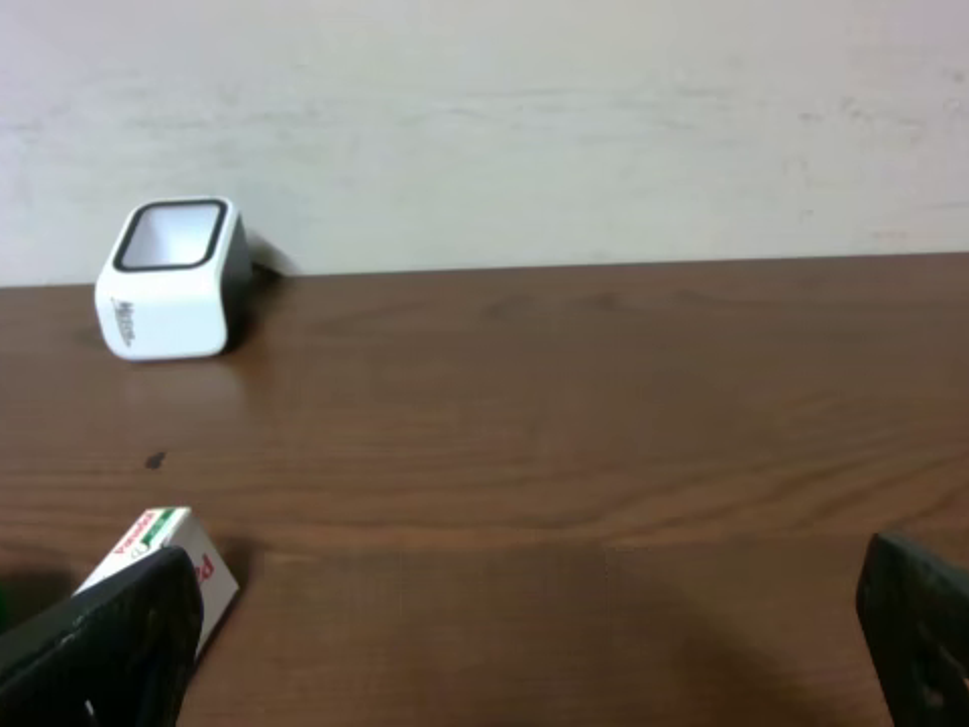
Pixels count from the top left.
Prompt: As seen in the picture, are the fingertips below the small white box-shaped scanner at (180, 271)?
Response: yes

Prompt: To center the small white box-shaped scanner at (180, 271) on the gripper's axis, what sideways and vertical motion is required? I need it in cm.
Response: left 24 centimetres; down 6 centimetres

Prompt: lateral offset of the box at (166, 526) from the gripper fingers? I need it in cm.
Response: left 14 centimetres

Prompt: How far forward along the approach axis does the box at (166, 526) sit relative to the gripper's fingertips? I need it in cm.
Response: 14 centimetres

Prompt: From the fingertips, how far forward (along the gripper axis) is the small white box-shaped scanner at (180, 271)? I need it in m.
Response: 0.37 metres

